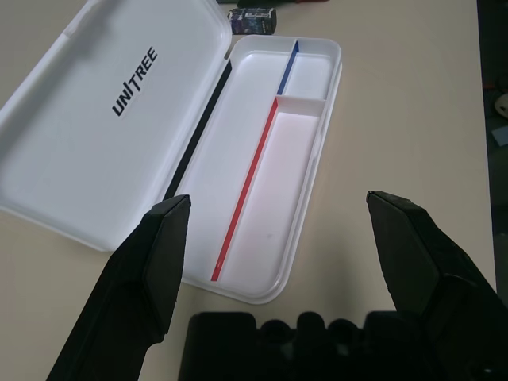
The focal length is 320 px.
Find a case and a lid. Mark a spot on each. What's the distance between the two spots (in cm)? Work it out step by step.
Case: at (135, 114), depth ≈ 19.1 cm
Lid: at (98, 126), depth ≈ 17.1 cm
Gap across the image ≈ 1.7 cm
Depth gap = 19.1 - 17.1 = 2.0 cm
Total distance = √(gap across the image² + depth gap²) = √(1.7² + 2.0²) = 2.6 cm
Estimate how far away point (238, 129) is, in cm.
22.4
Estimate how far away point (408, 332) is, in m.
0.061
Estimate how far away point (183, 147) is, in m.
0.213
